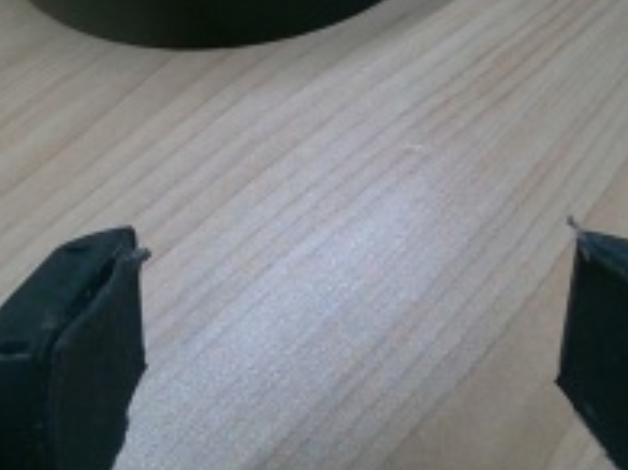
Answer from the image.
1. If I drew a straight line from the spot at pixel (568, 423) to the spot at pixel (120, 410), how long would it be in cm? Use a full sentence.
The distance of the spot at pixel (568, 423) from the spot at pixel (120, 410) is about 8.2 centimeters.
2. I want to know how far the spot at pixel (510, 53) is from the camera. In cm, please. Use a full sentence.
The spot at pixel (510, 53) sits 18.7 centimeters from the camera.
3. Where along the depth axis is the spot at pixel (568, 423), counting from the camera in cm? Use a full sentence.
The estimated depth of the spot at pixel (568, 423) from the camera is 12.9 centimeters.
4. Relative to the camera, is the spot at pixel (555, 468) nearer than the spot at pixel (120, 410)? (Y/N)
N
5. The spot at pixel (549, 407) — depth in cm? Use a full sentence.
The estimated depth of the spot at pixel (549, 407) from the camera is 13.1 centimeters.
6. distance from the spot at pixel (458, 339) to the spot at pixel (510, 53) in cm? Use a full sentence.
The spot at pixel (458, 339) and the spot at pixel (510, 53) are 8.7 centimeters apart.
7. What is the distance between the camera and the spot at pixel (458, 339) in cm? Use a full sentence.
The camera sees the spot at pixel (458, 339) at a depth of 13.9 centimeters.
8. Would you say the spot at pixel (169, 236) lies more than 7 centimeters from where the camera is? (Y/N)
Y
